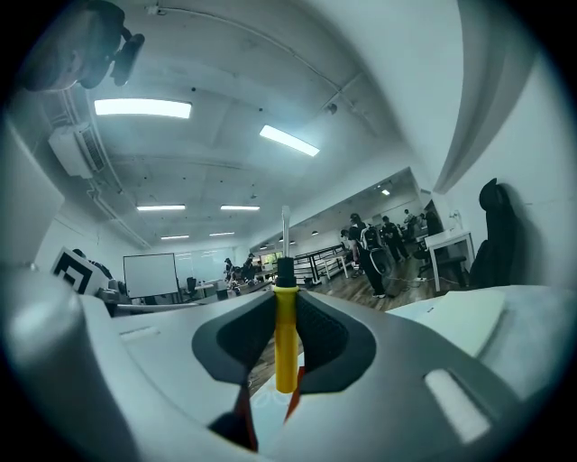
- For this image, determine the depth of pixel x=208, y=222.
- 5.29 meters
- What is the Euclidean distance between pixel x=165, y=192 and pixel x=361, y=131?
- 5.32 meters
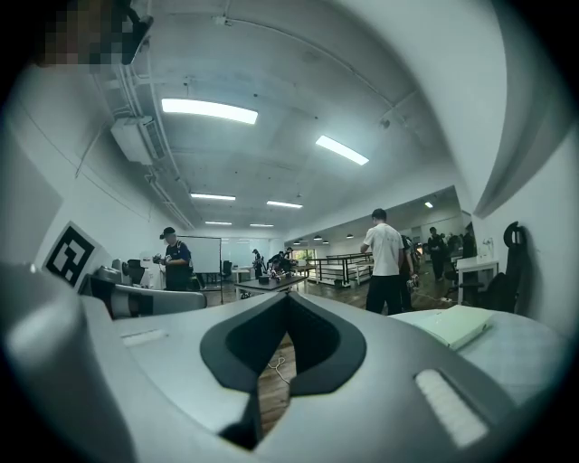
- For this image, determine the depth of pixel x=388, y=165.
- 2.96 meters
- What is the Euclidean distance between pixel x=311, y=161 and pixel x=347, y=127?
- 1.20 meters
